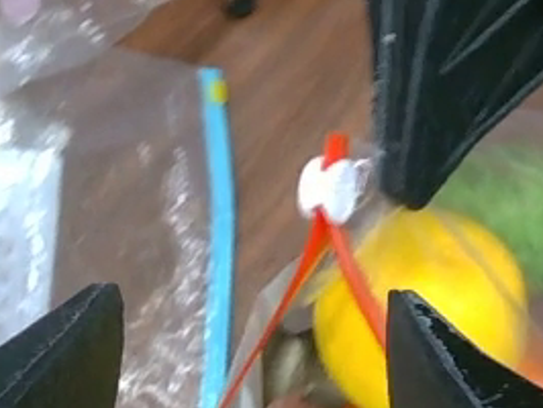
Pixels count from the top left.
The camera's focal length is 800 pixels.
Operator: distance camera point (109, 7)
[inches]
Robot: 16 in, roughly.
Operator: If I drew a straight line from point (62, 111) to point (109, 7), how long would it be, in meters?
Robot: It comes to 0.07 m.
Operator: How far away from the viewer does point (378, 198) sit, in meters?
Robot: 0.22 m, roughly.
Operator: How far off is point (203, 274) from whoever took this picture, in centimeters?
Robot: Roughly 47 cm.
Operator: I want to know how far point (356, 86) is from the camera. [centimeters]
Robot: I'd say 51 cm.
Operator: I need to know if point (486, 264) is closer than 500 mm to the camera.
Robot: yes
